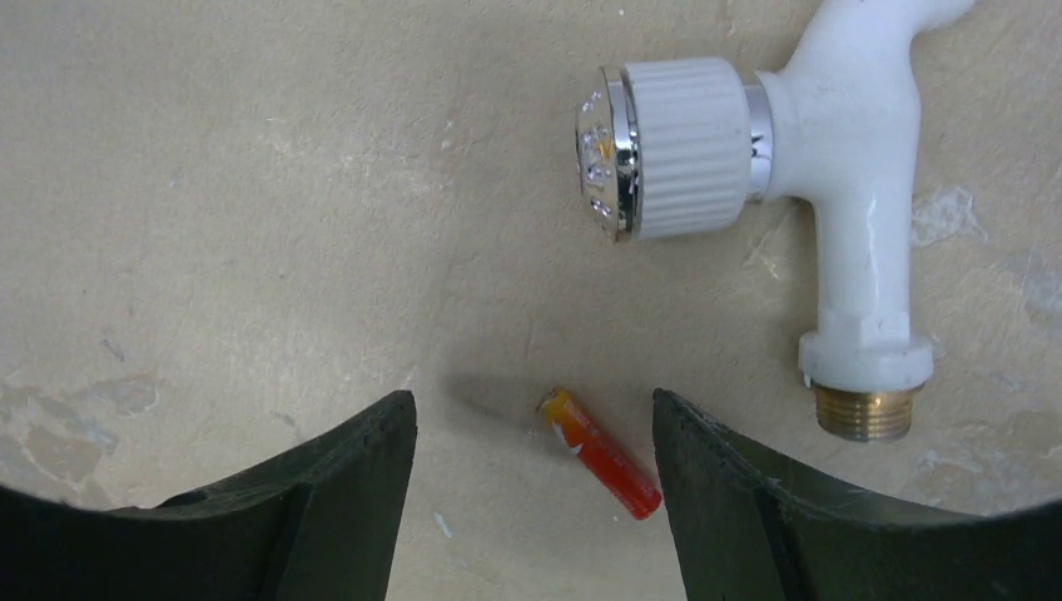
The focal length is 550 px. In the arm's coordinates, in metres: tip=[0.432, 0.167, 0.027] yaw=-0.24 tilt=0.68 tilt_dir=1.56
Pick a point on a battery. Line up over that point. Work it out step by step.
Battery: pixel (587, 441)
Going straight down, the gripper lands at: (540, 393)
Offset right in the picture: about 0.014 m
Offset up in the picture: about -0.011 m
Picture right, in the arm's axes = (cos(yaw), sin(yaw)) = (cos(-0.24), sin(-0.24)) = (0.971, -0.238)
Picture up, in the arm's axes = (-sin(yaw), cos(yaw)) = (0.238, 0.971)
Move = offset right * picture right + offset up * picture up = 0.014 * (0.971, -0.238) + (-0.011) * (0.238, 0.971) = (0.011, -0.014) m
Goal = tip + move = (0.432, 0.167) + (0.011, -0.014) = (0.443, 0.153) m
Distance to move = sqrt(0.011^2 + (-0.014)^2) = 0.018 m
Lined up before moving (within 0.02 m)? 0.018 < 0.02, so yes
